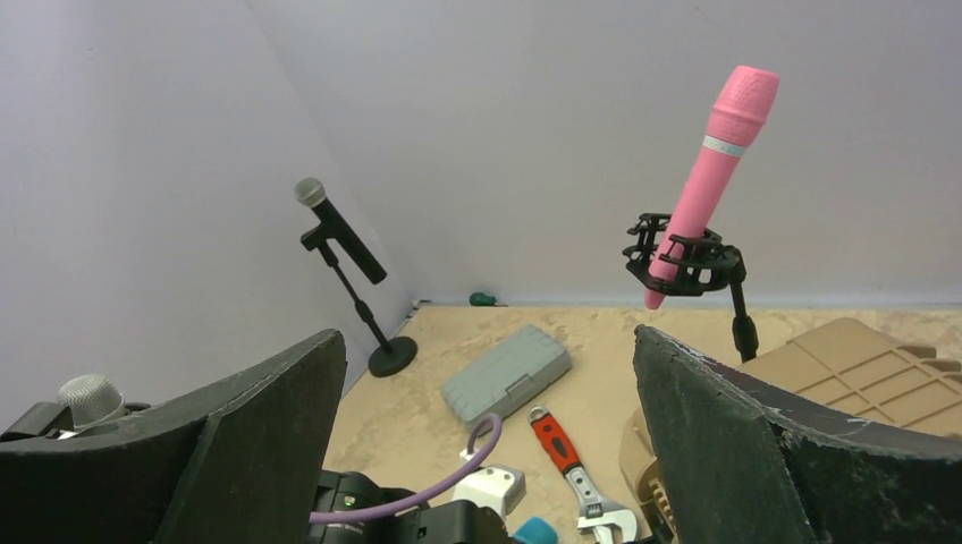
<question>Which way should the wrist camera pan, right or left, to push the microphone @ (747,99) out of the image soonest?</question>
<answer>left</answer>
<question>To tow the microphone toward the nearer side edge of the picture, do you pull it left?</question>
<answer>no</answer>
